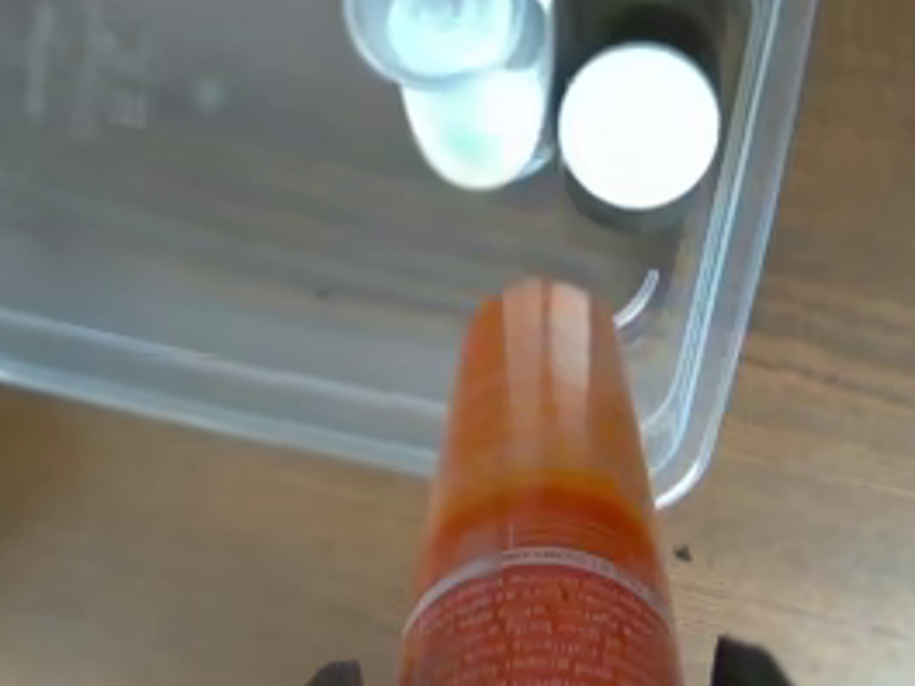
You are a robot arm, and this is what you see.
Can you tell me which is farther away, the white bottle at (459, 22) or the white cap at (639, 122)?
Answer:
Comparing how far the white bottle at (459, 22) and the white cap at (639, 122) are from the camera, the farther is the white cap.
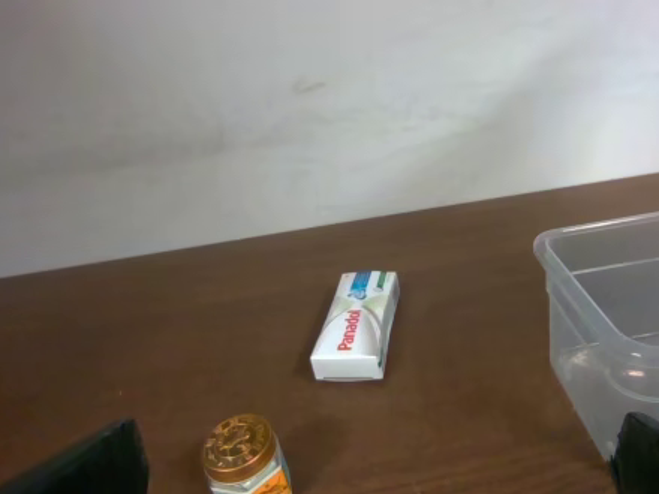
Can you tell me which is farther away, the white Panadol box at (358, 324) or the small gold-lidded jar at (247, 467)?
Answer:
Comparing how far the white Panadol box at (358, 324) and the small gold-lidded jar at (247, 467) are from the camera, the farther is the white Panadol box.
